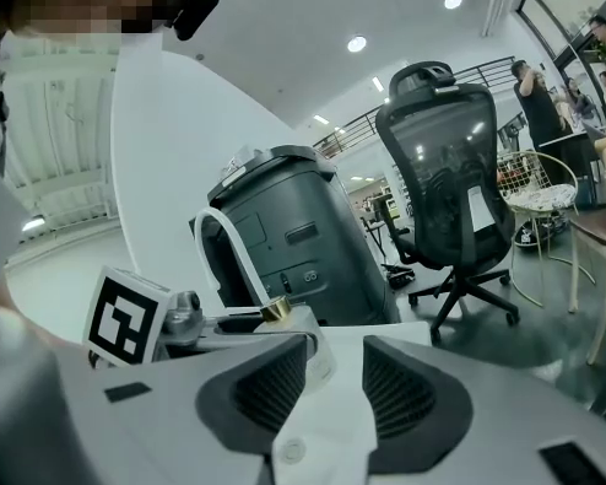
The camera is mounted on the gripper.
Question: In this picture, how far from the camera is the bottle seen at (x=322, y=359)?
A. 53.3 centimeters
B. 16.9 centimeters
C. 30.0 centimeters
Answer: B. 16.9 centimeters

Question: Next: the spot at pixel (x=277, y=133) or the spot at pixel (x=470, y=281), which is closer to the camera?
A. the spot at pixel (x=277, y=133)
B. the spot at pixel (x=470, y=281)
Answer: B. the spot at pixel (x=470, y=281)

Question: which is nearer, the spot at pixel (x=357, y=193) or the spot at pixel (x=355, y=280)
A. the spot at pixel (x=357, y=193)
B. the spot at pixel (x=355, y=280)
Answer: B. the spot at pixel (x=355, y=280)

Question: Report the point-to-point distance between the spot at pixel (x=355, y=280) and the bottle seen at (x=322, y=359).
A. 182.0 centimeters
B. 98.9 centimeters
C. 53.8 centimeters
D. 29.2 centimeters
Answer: C. 53.8 centimeters

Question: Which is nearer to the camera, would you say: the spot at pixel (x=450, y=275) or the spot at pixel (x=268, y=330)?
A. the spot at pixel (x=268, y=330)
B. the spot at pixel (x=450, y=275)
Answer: A. the spot at pixel (x=268, y=330)

